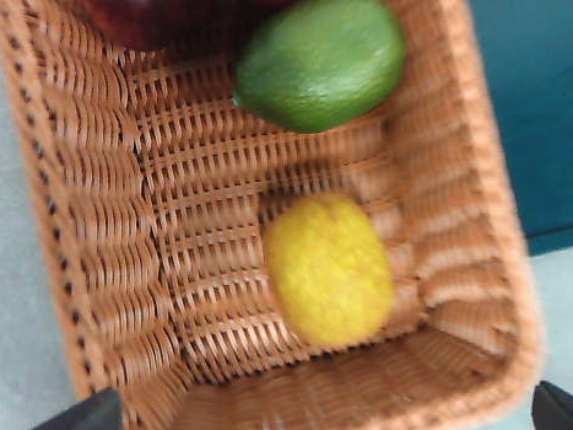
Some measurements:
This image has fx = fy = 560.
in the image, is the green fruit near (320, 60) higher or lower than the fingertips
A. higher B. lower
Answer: A
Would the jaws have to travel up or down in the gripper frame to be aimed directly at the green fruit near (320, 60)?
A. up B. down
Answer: A
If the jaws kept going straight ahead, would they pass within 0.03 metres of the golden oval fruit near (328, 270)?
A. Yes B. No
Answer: A
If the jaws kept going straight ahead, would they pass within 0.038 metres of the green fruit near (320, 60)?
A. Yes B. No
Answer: B
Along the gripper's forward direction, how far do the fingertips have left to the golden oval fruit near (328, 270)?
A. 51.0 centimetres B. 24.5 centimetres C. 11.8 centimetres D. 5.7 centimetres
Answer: C
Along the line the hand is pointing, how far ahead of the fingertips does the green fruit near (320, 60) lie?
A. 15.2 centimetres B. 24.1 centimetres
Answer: A
